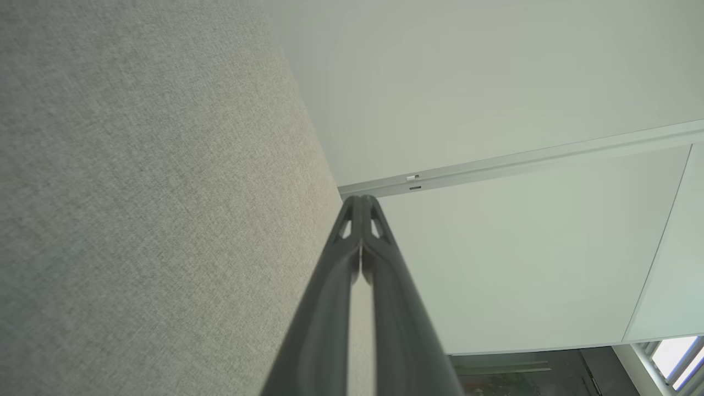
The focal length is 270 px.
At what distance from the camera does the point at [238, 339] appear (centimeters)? 18.8 centimeters
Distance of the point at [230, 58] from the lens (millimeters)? 233 millimeters
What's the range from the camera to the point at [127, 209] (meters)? 0.134 meters
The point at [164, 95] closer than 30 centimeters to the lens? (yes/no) yes
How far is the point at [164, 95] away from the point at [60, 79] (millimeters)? 53 millimeters
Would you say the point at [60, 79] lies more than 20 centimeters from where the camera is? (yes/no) no
